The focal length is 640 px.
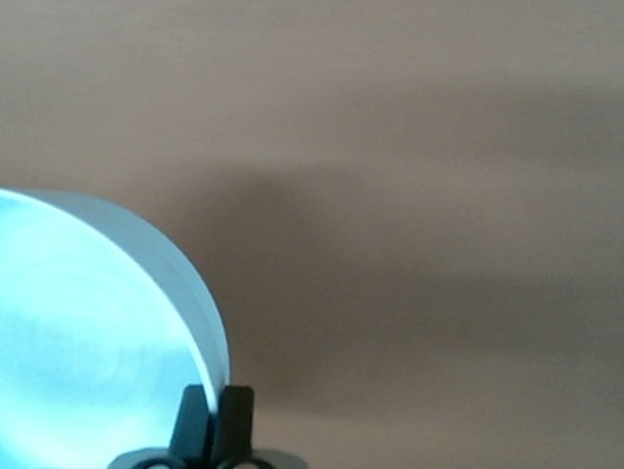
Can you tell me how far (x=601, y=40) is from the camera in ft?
0.835

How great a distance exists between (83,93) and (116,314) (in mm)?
129

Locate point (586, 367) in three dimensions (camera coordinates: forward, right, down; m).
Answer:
(0.294, 0.120, 0.058)

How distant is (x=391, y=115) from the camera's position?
0.266 m

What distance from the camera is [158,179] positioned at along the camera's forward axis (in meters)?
0.281

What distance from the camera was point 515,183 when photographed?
271 millimetres

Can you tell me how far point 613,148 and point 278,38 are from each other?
0.469ft

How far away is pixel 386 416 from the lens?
1.005 ft

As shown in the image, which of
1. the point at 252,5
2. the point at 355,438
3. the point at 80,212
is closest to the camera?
the point at 80,212

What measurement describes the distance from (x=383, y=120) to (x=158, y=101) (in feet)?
0.318

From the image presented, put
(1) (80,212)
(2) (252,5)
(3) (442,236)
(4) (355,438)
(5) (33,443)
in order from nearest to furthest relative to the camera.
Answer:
(1) (80,212)
(5) (33,443)
(2) (252,5)
(3) (442,236)
(4) (355,438)

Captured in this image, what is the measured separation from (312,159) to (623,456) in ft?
0.642

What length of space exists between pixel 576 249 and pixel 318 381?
5.01 inches

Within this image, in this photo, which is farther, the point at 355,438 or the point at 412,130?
the point at 355,438

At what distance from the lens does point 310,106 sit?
0.268 meters

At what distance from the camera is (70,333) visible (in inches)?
7.41

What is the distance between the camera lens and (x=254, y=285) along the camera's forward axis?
291 mm

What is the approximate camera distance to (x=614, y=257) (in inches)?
10.97

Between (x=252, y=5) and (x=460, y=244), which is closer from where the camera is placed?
(x=252, y=5)

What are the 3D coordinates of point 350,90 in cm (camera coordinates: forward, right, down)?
(26.5, 1.6, -6.0)

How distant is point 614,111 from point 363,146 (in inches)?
3.97

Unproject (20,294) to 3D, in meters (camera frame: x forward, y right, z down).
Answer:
(0.185, -0.086, 0.018)

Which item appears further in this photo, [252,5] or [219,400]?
[252,5]
